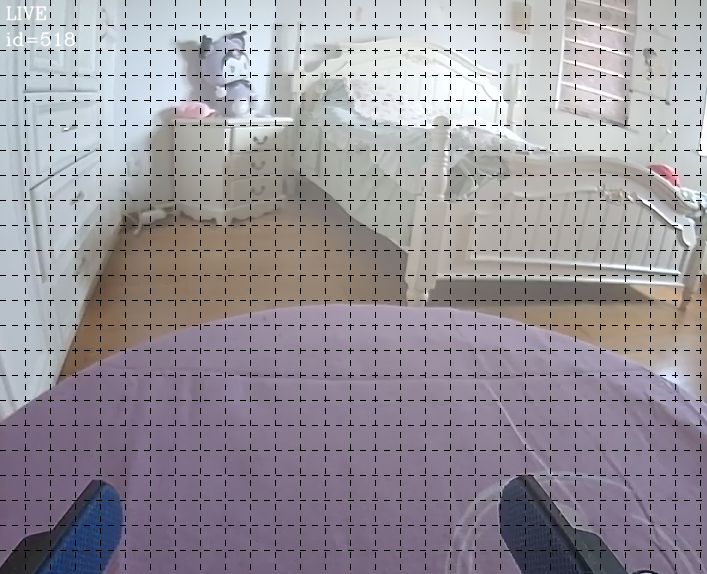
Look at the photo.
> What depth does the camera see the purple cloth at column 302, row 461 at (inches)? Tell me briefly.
Approximately 8.8 in.
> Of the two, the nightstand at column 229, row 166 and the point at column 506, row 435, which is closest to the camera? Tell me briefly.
The point at column 506, row 435, it seems.
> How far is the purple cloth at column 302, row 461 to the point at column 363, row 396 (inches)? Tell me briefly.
About 2.6 in apart.
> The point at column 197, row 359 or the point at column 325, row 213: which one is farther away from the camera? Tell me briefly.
The point at column 325, row 213, by depth.
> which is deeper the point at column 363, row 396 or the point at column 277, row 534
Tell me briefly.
Looks like the point at column 363, row 396.
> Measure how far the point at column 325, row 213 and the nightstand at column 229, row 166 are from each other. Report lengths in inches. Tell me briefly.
Roughly 27.1 in.
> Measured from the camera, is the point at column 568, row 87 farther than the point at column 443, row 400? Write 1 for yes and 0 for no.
1
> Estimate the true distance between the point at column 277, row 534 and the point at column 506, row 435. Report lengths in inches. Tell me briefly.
Around 5.9 in, point to point.
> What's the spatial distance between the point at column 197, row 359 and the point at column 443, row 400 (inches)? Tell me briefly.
About 6.2 in apart.
